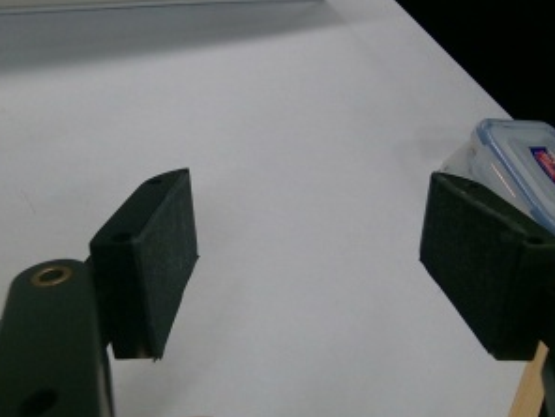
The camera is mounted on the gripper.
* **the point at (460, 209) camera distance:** 9 centimeters
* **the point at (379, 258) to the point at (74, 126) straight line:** 17 centimeters
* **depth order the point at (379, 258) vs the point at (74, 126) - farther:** The point at (379, 258)
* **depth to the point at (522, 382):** 23 centimeters
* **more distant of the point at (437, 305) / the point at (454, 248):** The point at (437, 305)
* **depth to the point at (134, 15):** 25 centimeters
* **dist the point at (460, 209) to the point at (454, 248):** 1 centimeter
